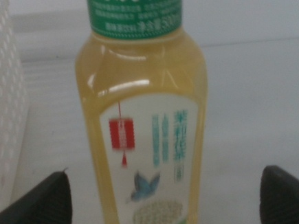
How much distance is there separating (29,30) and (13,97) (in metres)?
0.188

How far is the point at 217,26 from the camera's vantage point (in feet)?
1.461

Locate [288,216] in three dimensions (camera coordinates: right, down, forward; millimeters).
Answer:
(43, 32, 95)

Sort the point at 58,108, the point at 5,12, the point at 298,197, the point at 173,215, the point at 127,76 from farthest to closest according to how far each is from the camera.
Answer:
the point at 58,108
the point at 5,12
the point at 173,215
the point at 127,76
the point at 298,197

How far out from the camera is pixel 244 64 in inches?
16.13

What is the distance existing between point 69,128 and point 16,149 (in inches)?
2.43

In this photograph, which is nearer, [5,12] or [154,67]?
[154,67]

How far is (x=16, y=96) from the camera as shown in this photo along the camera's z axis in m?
0.283

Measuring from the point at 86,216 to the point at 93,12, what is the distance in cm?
16.7

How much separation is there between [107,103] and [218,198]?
15.4cm

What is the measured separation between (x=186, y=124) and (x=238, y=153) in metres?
0.160

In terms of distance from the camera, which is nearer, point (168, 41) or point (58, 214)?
point (58, 214)

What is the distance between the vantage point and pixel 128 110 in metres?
0.128

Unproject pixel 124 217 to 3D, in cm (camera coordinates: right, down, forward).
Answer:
(-1.4, 5.8, 17.1)

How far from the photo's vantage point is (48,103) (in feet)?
1.179

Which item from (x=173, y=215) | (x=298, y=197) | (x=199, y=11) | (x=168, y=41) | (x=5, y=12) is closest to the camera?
(x=298, y=197)

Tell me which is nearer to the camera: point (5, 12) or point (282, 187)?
point (282, 187)

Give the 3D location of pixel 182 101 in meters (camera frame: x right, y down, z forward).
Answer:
(0.014, -0.004, 0.130)

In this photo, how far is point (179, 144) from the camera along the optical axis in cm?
14.4

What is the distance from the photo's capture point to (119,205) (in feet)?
0.542

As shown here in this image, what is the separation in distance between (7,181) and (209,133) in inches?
7.16

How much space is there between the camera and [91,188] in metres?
0.259

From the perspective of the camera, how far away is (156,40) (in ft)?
0.422
